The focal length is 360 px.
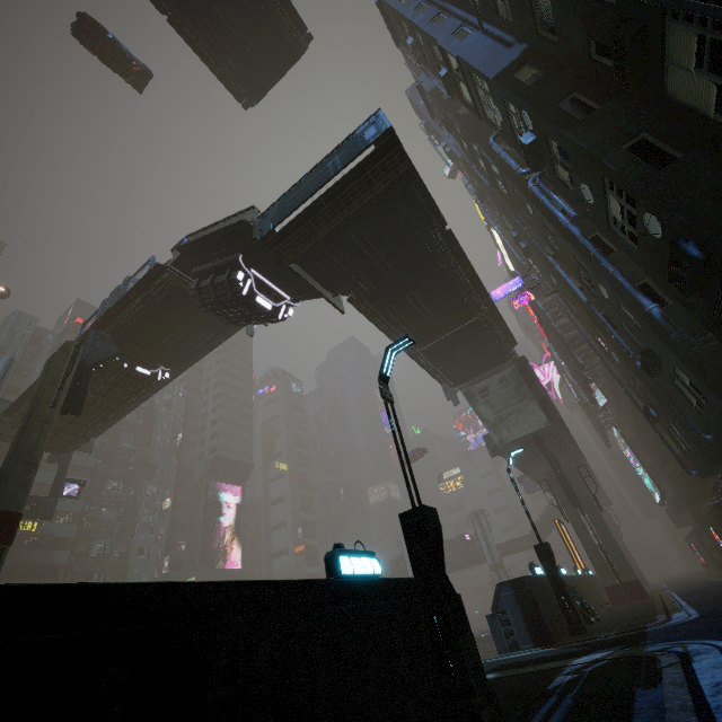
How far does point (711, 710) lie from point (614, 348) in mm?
17258

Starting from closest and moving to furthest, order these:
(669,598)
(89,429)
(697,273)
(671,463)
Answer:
(697,273) → (669,598) → (89,429) → (671,463)

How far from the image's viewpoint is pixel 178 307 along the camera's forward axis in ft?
63.8

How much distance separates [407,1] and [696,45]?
21.1 m

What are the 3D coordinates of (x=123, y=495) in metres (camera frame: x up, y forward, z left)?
(-19.50, 52.22, 34.35)

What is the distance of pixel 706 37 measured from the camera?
656cm

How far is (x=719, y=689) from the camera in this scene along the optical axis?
4.21m

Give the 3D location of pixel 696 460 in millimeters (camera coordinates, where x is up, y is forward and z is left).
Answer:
(-4302, 15555, -14461)

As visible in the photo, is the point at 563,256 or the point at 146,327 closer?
the point at 563,256

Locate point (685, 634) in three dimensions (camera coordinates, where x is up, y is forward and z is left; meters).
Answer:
(-6.09, 8.04, -7.22)

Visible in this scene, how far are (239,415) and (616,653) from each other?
247ft

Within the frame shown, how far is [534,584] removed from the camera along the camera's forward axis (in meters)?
13.6

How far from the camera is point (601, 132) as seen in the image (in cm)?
918

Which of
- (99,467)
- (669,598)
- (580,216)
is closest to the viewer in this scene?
(580,216)

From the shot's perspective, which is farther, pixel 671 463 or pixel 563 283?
pixel 671 463

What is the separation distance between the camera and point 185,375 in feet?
255

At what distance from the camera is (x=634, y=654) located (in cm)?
707

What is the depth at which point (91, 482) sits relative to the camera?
1959 inches

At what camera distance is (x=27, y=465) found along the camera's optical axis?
44.8 ft

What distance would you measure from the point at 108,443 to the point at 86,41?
170 ft

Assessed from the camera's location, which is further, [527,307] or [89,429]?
[527,307]

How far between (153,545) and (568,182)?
6609 cm

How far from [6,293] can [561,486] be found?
55.6 meters
